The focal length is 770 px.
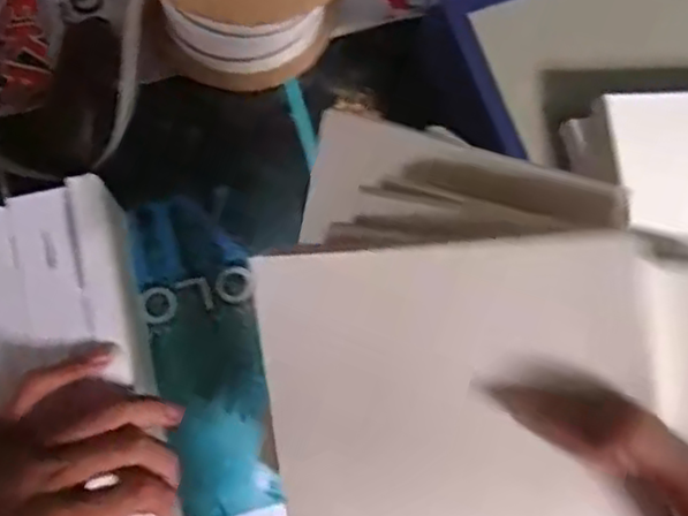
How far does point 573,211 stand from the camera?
338mm

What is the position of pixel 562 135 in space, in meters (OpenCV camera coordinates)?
(0.128, -0.074, 0.477)

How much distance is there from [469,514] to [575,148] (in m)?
0.230

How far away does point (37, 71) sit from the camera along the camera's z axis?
0.528m

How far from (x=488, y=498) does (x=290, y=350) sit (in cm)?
9.6

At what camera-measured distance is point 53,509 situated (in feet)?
1.090

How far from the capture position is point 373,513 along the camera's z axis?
34.5 centimetres

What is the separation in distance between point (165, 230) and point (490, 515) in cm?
29.8

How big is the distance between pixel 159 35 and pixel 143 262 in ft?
0.533

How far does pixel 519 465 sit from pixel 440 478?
0.106 ft

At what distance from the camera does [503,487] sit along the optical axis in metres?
0.328

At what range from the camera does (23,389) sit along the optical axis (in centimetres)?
35.9

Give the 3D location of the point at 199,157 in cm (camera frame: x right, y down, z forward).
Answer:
(-10.7, -7.5, 55.9)

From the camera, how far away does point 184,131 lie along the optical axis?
1.820 ft

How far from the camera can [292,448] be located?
1.120ft

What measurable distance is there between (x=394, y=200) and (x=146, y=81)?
27.8 cm

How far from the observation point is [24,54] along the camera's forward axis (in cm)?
52.8

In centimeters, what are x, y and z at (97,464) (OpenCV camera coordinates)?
(-11.2, 9.4, 34.9)
